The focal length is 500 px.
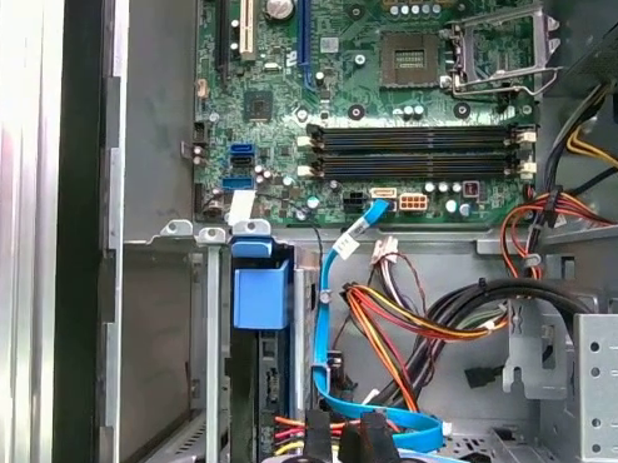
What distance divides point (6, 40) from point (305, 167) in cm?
28.8

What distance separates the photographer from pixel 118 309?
0.708 ft

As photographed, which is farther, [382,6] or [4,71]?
[4,71]

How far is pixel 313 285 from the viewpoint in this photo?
10.83 inches

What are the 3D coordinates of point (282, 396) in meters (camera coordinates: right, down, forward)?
(-0.012, 0.075, 0.222)

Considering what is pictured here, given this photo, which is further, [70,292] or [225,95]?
[225,95]

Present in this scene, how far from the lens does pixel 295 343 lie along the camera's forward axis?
0.741ft

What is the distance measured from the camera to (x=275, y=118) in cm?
37.1

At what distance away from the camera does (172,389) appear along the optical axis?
33.0cm

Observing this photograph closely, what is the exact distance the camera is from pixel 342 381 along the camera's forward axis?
34.3 centimetres

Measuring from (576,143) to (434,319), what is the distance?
14.3cm

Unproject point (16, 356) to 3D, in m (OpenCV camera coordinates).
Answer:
(-0.239, 0.102, 0.400)

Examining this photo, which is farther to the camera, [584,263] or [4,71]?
[4,71]

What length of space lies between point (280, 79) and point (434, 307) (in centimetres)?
20.0

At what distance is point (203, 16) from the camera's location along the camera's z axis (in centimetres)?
38.3

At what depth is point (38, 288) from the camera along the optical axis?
403mm

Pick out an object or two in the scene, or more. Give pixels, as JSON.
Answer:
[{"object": "flat blue data cable", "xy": [322, 335]}]
